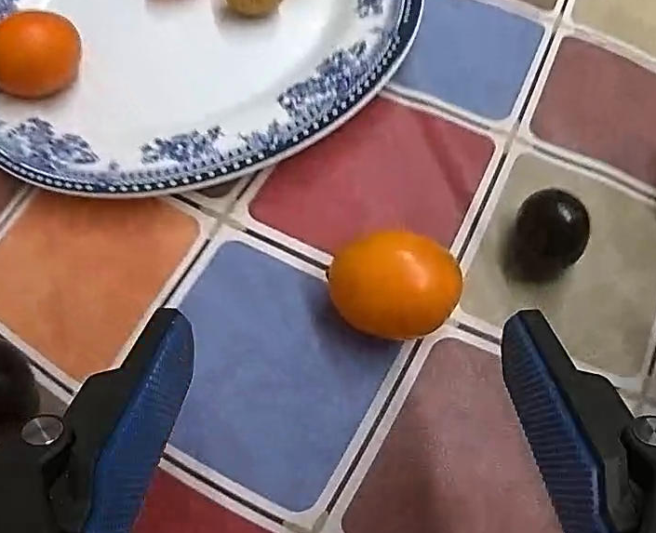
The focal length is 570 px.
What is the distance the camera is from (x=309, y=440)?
160 millimetres

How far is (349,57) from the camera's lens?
0.674 feet

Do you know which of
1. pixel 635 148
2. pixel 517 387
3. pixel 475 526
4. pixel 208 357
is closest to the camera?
pixel 517 387

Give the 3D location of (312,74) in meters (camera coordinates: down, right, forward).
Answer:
(-0.071, -0.006, 0.204)

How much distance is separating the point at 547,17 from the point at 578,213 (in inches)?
4.71

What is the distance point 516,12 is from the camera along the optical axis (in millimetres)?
231

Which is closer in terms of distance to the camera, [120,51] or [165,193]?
[165,193]

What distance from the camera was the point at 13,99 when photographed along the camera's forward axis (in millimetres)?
203

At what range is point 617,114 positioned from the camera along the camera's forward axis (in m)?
0.205

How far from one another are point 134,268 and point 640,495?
16.0 cm

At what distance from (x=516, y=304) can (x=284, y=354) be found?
7.4 centimetres

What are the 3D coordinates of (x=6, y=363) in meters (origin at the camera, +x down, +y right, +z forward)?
(0.032, -0.095, 0.151)

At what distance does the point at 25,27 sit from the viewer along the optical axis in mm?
186

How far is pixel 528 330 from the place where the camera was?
109mm

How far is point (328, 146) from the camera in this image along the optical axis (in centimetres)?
20.1

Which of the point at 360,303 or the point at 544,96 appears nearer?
the point at 360,303

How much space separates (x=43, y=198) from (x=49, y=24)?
0.069 m
